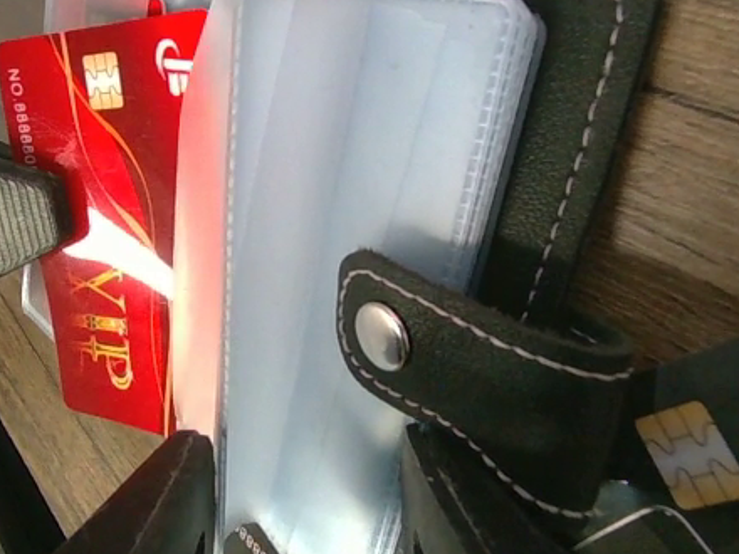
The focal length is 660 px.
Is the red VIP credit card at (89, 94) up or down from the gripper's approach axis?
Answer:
It's up.
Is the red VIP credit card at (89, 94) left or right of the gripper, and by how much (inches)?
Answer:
That's 1.8 in to the left.
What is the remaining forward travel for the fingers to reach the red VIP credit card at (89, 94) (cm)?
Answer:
Around 6.1 cm forward.
